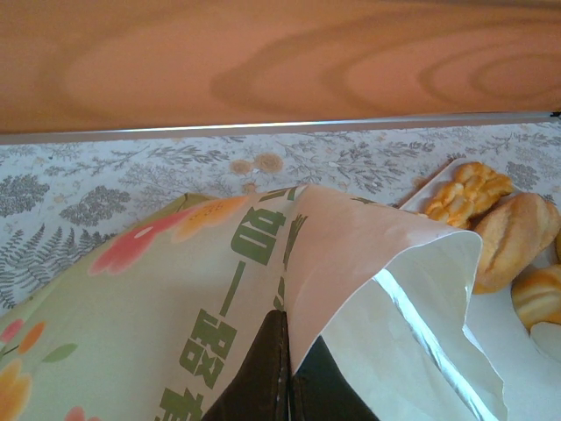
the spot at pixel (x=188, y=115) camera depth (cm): 51.3
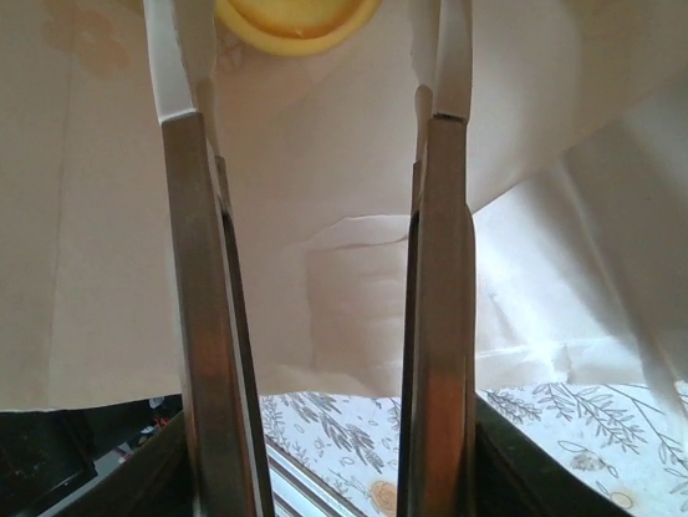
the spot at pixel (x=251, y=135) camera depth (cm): 25.3
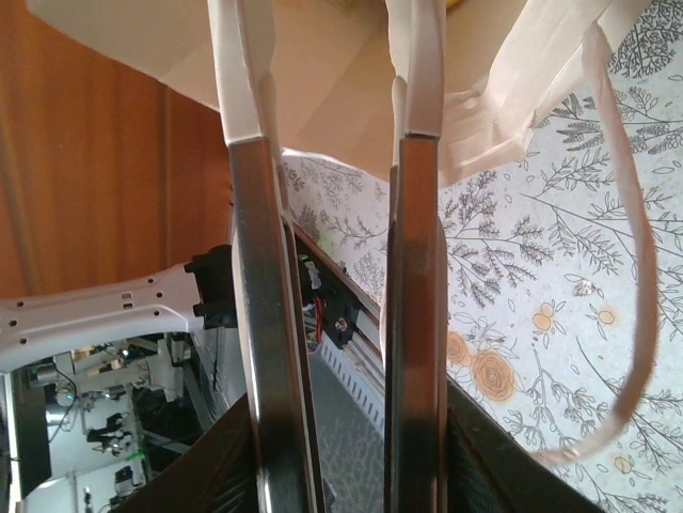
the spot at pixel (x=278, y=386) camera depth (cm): 7.4
